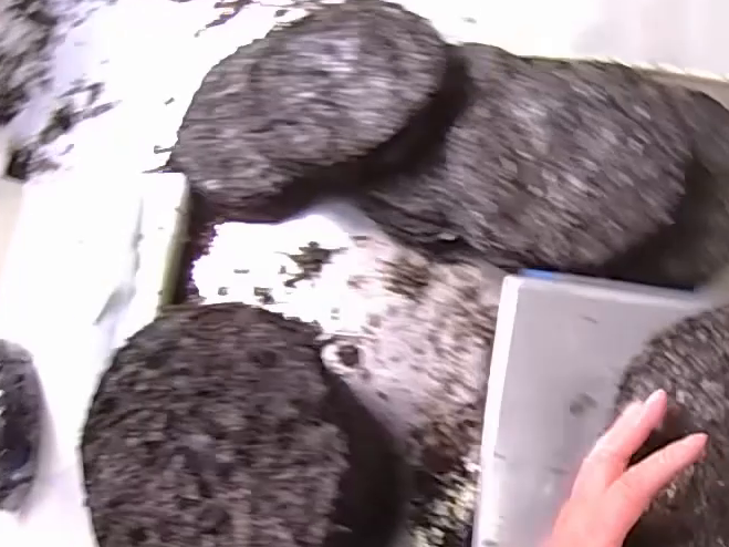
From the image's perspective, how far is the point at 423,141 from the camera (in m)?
0.630

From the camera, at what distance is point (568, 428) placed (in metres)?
0.408

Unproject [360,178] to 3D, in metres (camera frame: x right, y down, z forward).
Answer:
(-0.007, -0.087, 0.641)

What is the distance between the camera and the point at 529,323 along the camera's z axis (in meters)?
0.436

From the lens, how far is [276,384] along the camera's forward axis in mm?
413

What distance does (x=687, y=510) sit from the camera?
332 mm

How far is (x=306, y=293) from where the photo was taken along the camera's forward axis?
0.675 metres

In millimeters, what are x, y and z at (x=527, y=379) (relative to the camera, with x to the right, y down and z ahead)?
(106, 68, 427)

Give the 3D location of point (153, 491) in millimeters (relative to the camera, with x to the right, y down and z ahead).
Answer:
(-147, 127, 415)

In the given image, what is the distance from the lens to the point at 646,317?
409mm

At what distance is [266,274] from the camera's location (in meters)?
0.706

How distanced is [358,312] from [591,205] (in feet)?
0.807

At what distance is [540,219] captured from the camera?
1.853 feet
